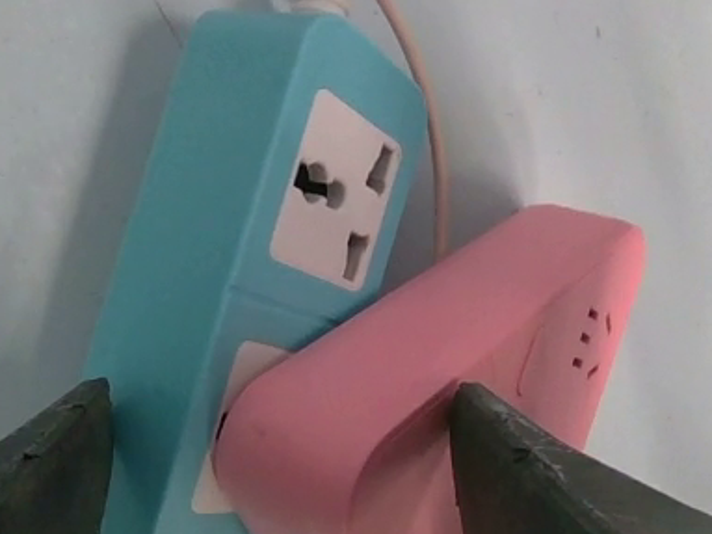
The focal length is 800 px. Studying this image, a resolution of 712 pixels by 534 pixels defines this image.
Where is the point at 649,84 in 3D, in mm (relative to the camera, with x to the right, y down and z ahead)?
(94, -59, 270)

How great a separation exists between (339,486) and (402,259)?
0.327 ft

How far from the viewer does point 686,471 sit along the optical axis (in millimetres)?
304

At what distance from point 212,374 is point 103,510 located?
29 mm

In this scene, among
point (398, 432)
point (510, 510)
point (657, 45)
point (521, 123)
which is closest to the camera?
point (510, 510)

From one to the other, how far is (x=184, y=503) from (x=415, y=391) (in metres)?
0.046

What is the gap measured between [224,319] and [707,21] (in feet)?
0.729

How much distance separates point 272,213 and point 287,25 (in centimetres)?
3.3

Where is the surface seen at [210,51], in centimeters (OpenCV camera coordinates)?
(-2.7, -4.0, 14.9)

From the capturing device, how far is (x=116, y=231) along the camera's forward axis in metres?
0.174

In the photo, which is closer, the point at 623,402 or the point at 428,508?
the point at 428,508

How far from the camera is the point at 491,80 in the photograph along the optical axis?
0.232 metres

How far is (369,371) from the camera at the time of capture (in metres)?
0.146

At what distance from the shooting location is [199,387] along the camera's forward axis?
13.6cm

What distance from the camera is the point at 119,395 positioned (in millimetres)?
143

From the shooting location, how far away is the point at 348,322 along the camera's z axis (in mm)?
161

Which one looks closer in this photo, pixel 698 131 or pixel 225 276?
pixel 225 276

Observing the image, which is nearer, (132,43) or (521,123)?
(132,43)

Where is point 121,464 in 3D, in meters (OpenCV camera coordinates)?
(-0.043, 0.036, 0.141)

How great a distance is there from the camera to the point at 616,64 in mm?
260

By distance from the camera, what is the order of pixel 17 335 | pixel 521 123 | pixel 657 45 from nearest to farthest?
pixel 17 335, pixel 521 123, pixel 657 45

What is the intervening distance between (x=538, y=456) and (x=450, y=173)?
13.0 centimetres

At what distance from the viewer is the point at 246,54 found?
0.144 m
